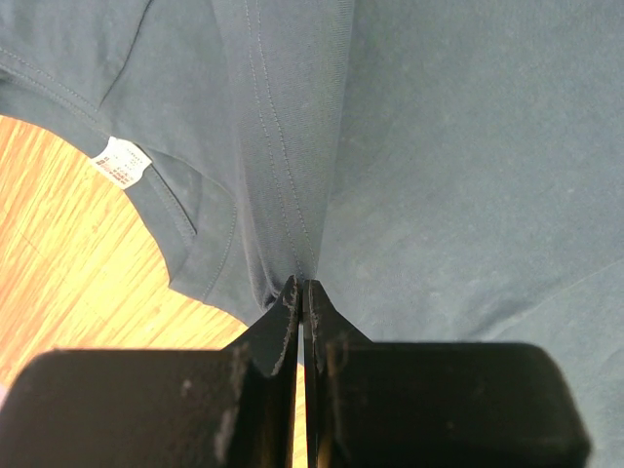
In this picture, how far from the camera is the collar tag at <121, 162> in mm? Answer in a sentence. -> The collar tag at <121, 162> sits 232 mm from the camera.
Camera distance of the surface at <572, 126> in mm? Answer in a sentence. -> From where the picture was taken, the surface at <572, 126> is about 168 mm away.
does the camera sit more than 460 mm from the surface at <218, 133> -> no
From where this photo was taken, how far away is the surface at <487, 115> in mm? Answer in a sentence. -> The range from the camera to the surface at <487, 115> is 175 mm.
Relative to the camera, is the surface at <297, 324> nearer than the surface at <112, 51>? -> yes
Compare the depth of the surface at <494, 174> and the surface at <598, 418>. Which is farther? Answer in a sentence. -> Comparing how far the surface at <494, 174> and the surface at <598, 418> are from the camera, the farther is the surface at <598, 418>.
